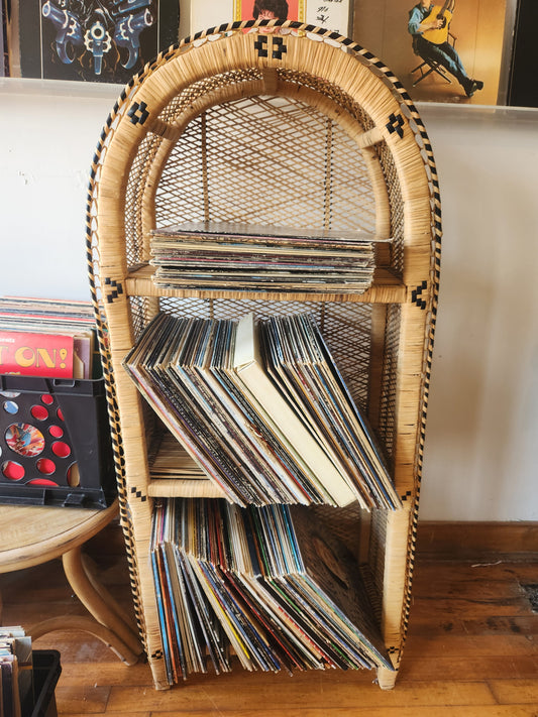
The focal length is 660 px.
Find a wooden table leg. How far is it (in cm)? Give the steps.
Location: (99, 601)
Opposite edges: (64, 553), (137, 654)
Size in pixels = √((137 - 64)² + (654 - 553)²) = 125 px
Physical size ≈ 25.0 cm
Distance = focal length · physical size / size in pixels = 660 · 25.0 / 125 = 132.0 cm
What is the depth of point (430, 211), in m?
1.05
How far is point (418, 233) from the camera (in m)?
1.06
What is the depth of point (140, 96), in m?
1.01
